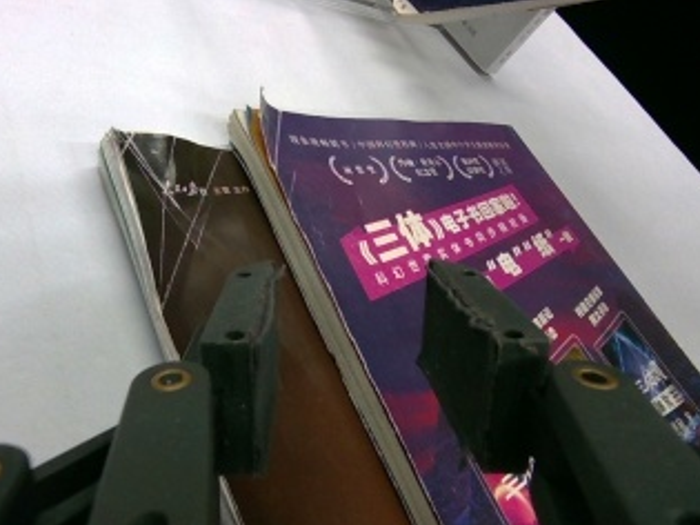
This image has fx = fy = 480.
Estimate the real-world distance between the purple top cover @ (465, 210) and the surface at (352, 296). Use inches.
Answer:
Approx. 3.5 inches.
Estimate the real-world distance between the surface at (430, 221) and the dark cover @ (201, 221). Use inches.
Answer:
Approx. 3.7 inches.
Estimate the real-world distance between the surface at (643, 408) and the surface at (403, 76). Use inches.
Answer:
Approx. 10.3 inches.
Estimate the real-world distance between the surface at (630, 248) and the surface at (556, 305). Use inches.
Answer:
Approx. 5.5 inches.
